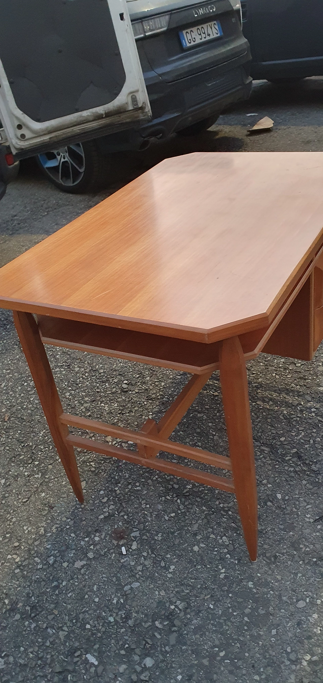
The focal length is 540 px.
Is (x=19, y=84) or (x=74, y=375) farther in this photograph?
(x=19, y=84)

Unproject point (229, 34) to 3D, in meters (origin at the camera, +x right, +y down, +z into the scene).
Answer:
(0.49, -2.21, 3.92)

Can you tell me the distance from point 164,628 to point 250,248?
1031mm

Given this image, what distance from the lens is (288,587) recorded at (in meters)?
1.49

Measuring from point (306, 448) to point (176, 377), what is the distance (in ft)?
2.23

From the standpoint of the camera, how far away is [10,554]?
173cm

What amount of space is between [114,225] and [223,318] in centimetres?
72

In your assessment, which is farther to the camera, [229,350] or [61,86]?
[61,86]

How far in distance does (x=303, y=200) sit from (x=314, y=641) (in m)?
1.21

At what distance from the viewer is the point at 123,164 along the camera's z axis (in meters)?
4.68

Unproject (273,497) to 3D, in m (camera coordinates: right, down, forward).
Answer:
(0.36, 0.50, 1.75)

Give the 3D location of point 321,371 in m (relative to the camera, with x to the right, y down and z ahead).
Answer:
(0.66, 0.12, 2.25)

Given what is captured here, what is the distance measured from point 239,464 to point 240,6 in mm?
3847

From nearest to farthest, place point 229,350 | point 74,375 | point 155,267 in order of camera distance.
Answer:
point 229,350, point 155,267, point 74,375

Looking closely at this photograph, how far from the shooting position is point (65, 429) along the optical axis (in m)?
1.72

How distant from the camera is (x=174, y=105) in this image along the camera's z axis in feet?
11.8

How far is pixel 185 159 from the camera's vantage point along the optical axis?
2209 mm

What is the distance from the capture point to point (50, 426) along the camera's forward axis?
5.59ft

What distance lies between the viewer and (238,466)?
1.38 m

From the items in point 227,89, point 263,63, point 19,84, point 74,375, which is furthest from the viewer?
point 263,63

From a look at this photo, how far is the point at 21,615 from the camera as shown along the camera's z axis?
5.09ft

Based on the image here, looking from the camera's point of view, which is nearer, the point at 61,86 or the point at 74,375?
the point at 74,375

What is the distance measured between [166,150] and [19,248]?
182 cm
